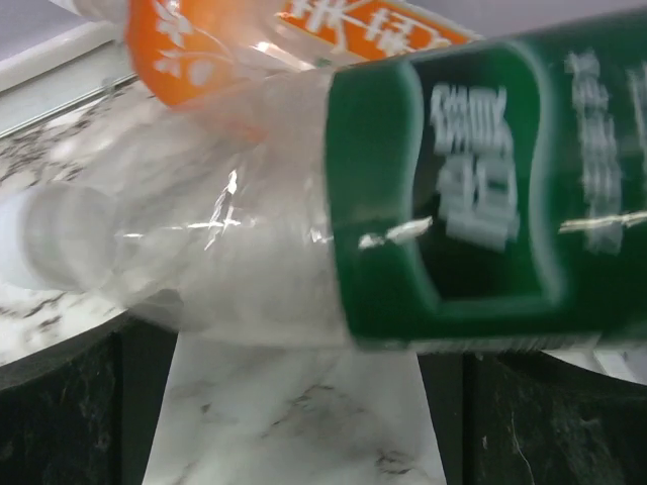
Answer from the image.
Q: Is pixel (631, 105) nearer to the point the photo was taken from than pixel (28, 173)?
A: Yes
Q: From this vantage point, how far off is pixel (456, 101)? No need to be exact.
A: About 7cm
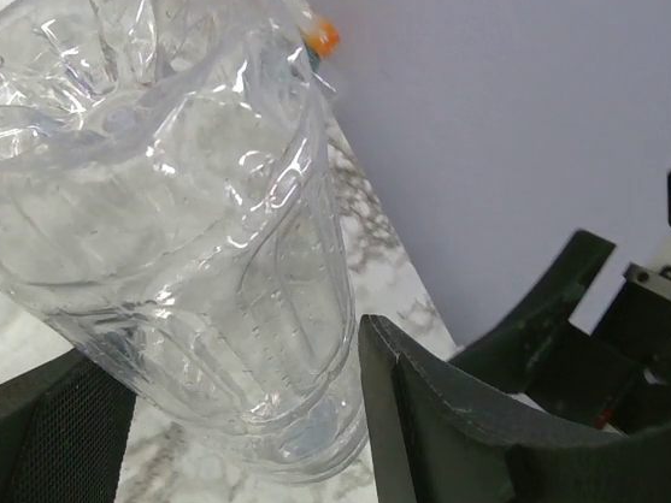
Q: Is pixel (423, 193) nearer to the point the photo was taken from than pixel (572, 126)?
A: No
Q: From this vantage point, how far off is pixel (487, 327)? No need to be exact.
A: About 79cm
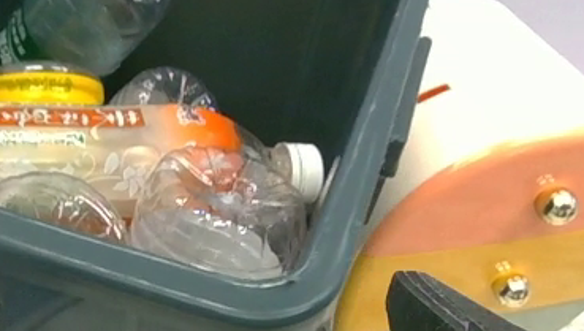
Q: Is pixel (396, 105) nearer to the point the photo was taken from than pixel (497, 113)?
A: Yes
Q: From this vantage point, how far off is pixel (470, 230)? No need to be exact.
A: About 42cm
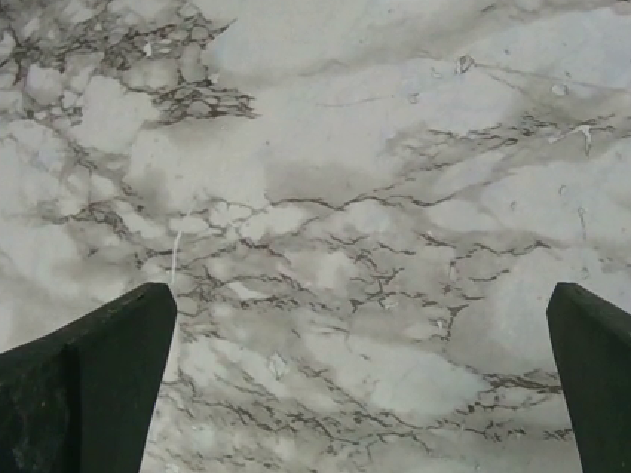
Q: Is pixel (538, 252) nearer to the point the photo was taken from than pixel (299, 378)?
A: Yes
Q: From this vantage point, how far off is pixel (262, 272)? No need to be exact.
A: About 29cm
